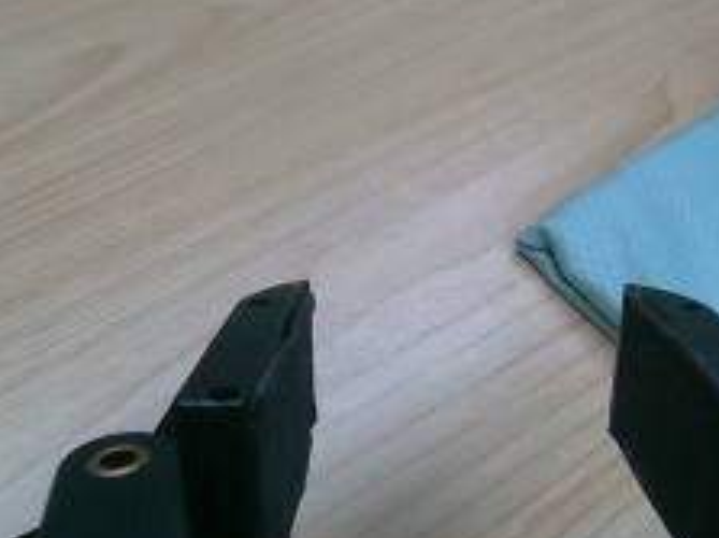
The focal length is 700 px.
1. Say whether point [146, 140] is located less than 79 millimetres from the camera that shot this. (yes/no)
no
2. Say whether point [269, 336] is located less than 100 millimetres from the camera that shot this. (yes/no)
yes
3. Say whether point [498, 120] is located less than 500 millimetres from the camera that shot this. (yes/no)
yes
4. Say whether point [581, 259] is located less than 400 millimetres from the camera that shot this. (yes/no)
yes
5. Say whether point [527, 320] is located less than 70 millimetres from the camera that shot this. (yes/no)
no
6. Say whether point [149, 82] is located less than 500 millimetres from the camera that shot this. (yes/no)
yes
